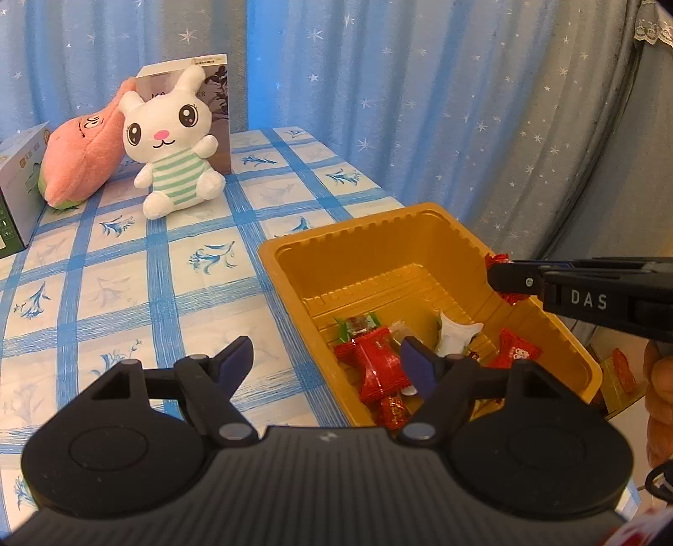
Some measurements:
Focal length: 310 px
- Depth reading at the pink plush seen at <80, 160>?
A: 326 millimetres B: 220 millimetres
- A
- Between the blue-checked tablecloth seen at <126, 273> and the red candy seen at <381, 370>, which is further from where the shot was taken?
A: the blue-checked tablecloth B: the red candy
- A
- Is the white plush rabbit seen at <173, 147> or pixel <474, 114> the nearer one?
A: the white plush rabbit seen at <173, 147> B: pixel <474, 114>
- A
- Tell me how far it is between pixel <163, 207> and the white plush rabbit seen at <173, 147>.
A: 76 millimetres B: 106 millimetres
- A
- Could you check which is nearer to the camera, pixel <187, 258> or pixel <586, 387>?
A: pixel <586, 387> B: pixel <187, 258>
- A
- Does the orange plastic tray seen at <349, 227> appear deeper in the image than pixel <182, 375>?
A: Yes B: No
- A
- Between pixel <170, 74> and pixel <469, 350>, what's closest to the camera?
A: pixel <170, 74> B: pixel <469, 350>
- B
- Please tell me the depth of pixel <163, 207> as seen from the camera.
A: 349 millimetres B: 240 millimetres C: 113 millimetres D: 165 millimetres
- A
